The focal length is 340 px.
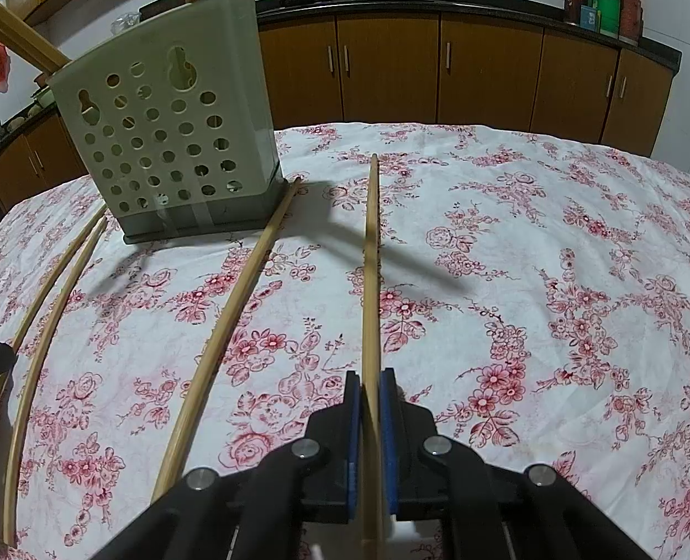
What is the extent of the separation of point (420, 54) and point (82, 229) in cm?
124.0

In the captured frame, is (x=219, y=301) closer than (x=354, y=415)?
No

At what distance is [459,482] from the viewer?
0.204 ft

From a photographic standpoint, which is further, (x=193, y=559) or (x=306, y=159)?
(x=306, y=159)

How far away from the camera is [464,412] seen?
11.6cm

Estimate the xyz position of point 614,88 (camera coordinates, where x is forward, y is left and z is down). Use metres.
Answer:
(0.933, -1.130, -0.864)

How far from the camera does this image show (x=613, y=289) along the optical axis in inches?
5.83

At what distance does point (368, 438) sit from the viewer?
0.112 meters

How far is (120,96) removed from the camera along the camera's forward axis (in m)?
0.137

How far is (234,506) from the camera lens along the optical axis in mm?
63

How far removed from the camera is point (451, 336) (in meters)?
0.141

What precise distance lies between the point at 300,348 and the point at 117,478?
107mm

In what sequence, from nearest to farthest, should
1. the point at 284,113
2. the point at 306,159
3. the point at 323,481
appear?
the point at 323,481, the point at 306,159, the point at 284,113

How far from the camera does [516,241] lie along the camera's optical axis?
0.182 meters

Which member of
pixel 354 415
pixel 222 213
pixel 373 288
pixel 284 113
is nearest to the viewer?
pixel 354 415

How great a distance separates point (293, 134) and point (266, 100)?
0.423ft

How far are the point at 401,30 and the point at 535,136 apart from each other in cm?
102.7

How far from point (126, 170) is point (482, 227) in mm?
226

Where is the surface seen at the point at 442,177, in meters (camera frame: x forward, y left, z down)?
(0.234, -0.070, -0.076)

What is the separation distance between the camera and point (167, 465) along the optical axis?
0.108m

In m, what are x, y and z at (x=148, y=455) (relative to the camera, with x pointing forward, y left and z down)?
(0.113, 0.085, 0.072)

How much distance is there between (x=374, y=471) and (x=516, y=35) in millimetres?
1429

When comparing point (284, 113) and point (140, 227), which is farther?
point (284, 113)
